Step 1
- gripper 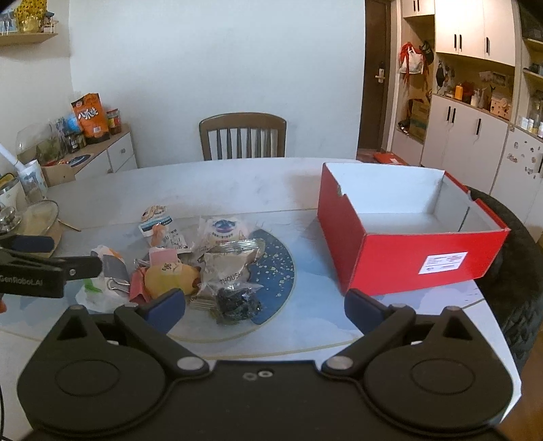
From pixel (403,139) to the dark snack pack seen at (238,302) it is 3.021m.
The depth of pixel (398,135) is 2.612m.
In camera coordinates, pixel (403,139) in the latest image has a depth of 2.515m.
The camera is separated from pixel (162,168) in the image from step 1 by 0.643m.
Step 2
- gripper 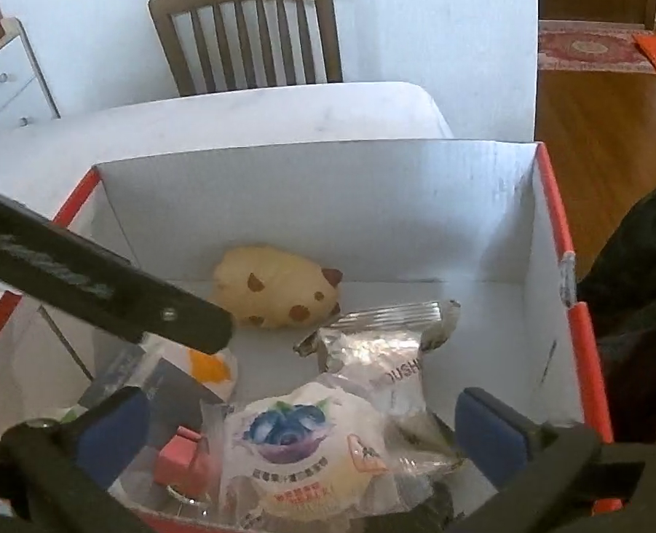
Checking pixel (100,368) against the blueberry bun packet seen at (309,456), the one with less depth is the blueberry bun packet seen at (309,456).
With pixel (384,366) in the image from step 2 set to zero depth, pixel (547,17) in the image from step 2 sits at 2.187m.
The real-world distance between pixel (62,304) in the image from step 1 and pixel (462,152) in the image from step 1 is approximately 2.548m.
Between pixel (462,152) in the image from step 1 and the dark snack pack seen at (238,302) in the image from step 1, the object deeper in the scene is pixel (462,152) in the image from step 1.
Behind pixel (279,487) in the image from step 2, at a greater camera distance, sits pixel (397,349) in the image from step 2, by 0.066m.
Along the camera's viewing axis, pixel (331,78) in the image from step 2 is 1.145m out.
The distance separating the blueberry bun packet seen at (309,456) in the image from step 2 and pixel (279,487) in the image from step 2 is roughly 0.019m.
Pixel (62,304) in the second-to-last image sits 0.269m from the camera.
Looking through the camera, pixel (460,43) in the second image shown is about 1.169m away.
